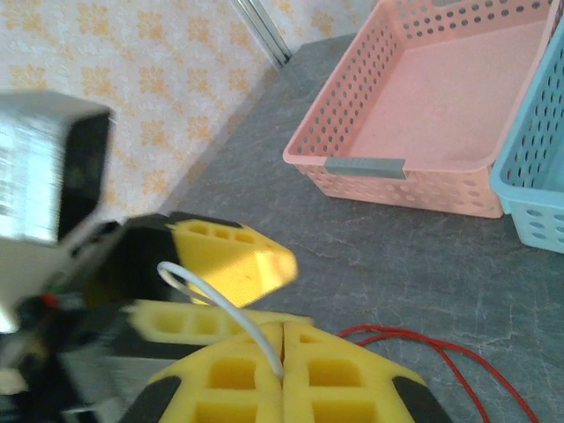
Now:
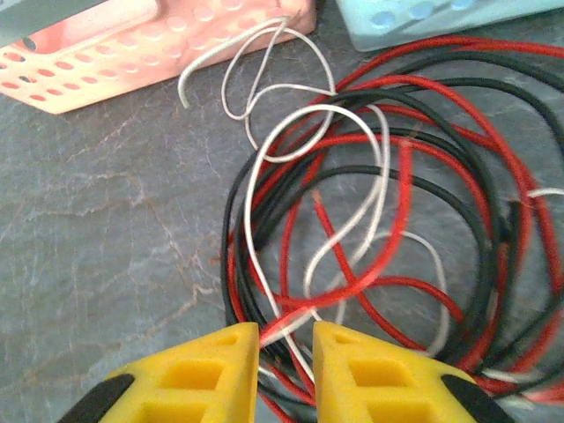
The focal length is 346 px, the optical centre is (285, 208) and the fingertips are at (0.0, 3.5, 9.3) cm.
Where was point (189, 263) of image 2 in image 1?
[369, 310]
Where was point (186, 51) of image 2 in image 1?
[417, 200]
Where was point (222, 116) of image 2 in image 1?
[422, 240]
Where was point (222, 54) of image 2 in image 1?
[437, 208]
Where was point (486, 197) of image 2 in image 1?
out of view
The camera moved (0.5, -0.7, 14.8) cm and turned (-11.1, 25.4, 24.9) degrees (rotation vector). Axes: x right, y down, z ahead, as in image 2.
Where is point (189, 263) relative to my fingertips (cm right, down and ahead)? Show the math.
In image 1: (369, 310)
Lens distortion: too large to triangulate
Depth by eye: about 17.6 cm
Right of the camera = (x - centre x) * depth / focal length = (189 - 285) * 17.6 / 346 = -4.9 cm
Down from the camera = (y - centre y) * depth / focal length = (263 - 208) * 17.6 / 346 = 2.8 cm
Offset = (right, down, depth) - fingertips = (-4.9, 2.8, 17.6) - (0.0, 3.5, 9.3) = (-4.9, -0.7, 8.3) cm
Between the fingers? no
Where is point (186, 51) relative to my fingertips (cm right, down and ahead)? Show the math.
In image 1: (417, 200)
Lens distortion: small
Without the rotation = (417, 200) rotated by (11.1, -25.4, -24.9) degrees = (234, 114)
Disparity in y = 114 - 51 = 63 px
Pixels from centre = 114 - 208 = -94 px
Depth = (focal length * move down - pixels from centre * move ahead) / disparity = (346 * (-0.7) - (-94) * 14.8) / 63 = (-242.2 - (-1391.2)) / 63 = 1149 / 63 = 18.2 cm
Right of the camera = (x - centre x) * depth / focal length = (186 - 285) * 18.2 / 346 = -5.2 cm
Down from the camera = (y - centre y) * depth / focal length = (51 - 208) * 18.2 / 346 = -8.3 cm
Offset = (right, down, depth) - fingertips = (-5.2, -8.3, 18.2) - (0.0, 3.5, 9.3) = (-5.2, -11.8, 8.9) cm
Between the fingers? no
